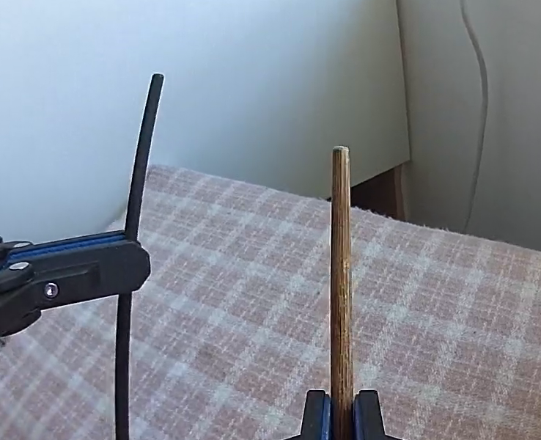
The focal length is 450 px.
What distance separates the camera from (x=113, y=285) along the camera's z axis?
0.159 meters

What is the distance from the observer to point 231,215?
399 millimetres

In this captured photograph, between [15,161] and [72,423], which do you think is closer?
[72,423]

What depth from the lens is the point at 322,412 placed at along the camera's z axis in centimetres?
10.0

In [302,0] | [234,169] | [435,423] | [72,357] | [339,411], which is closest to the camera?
[339,411]

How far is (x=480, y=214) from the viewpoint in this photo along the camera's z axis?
50.9cm

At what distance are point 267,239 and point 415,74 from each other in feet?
1.033

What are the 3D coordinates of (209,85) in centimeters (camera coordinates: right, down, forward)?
(-6.7, -14.3, 46.5)

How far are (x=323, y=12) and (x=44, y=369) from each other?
447 mm

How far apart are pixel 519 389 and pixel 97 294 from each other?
22.3 cm

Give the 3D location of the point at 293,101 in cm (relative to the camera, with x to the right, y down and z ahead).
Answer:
(2.4, -13.9, 51.7)

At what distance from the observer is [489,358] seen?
0.235 meters

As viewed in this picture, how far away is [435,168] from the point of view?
57.5 centimetres

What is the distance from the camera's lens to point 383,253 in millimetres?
321

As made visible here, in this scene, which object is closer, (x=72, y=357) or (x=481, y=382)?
(x=481, y=382)

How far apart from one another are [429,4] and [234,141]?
0.269 metres

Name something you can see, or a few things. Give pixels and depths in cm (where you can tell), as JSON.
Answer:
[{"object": "black chopstick", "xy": [140, 167]}, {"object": "brown wooden chopstick", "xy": [341, 270], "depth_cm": 13.3}]

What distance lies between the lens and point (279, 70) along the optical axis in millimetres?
489
